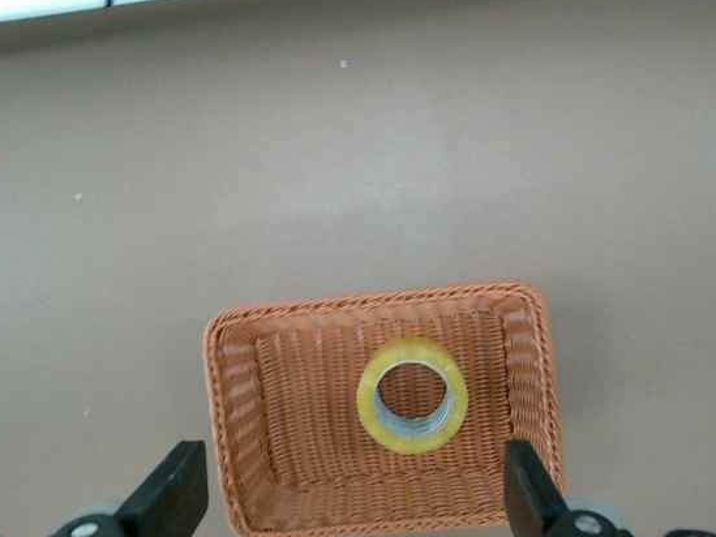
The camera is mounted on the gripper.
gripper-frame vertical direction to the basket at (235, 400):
down
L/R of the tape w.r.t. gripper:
right
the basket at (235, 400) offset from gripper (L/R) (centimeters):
left by 15.1
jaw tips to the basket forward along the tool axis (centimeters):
35.3
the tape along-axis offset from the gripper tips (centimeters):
38.7
